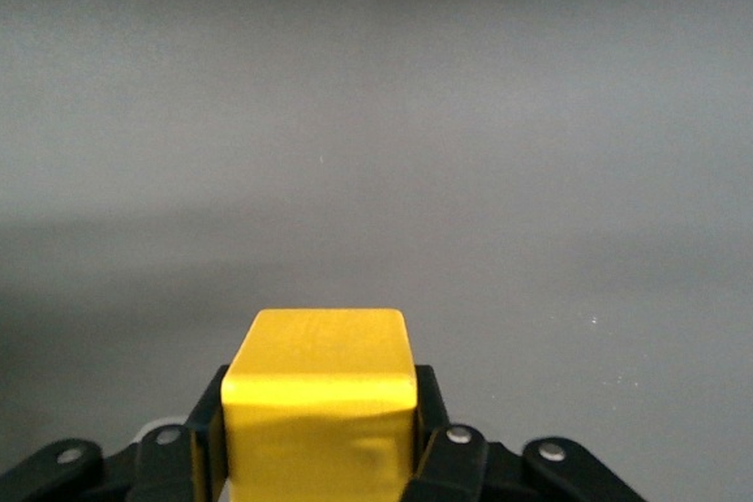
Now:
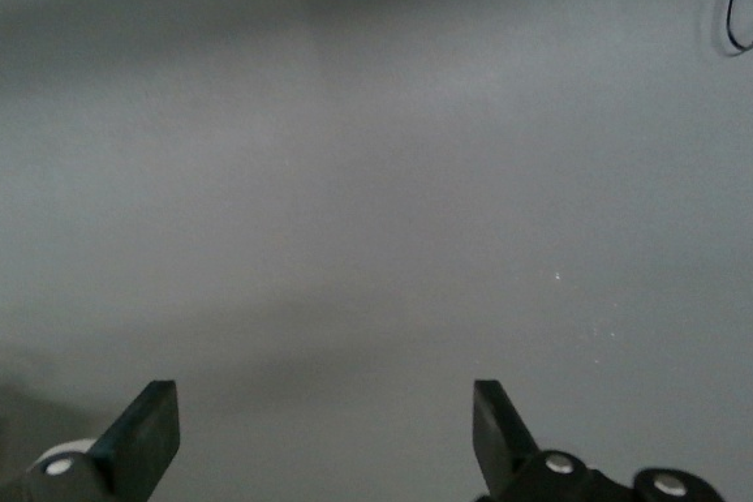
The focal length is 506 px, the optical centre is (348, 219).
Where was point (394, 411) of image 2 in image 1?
hidden
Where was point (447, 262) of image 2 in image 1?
[484, 292]
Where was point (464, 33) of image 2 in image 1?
[554, 42]
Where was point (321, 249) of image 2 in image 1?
[348, 260]
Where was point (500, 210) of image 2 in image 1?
[552, 245]
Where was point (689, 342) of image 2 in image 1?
[708, 399]
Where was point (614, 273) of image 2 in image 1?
[652, 324]
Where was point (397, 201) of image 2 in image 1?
[443, 219]
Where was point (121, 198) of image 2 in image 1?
[117, 170]
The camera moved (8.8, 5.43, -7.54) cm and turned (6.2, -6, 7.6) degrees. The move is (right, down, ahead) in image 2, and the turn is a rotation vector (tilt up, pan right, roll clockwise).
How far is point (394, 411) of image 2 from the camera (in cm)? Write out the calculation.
Match in image 1: hidden, so can't triangulate
Depth by eye ≈ 57.0 cm
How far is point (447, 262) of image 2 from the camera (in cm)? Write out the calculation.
Match in image 1: (484, 292)
Lens distortion: small
Without the rotation = (484, 292) rotated by (-6.2, 6, -7.6) degrees = (559, 329)
Parallax in x = 559 - 447 = 112 px
Pixels from centre = 559 - 348 = 211 px
Depth = (focal length × move right - pixels from centre × move ahead) / parallax = (506 × 8.8 - 211 × (-7.54)) / 112 = (4452.8 - (-1590.94)) / 112 = 6043.74 / 112 = 54.0 cm
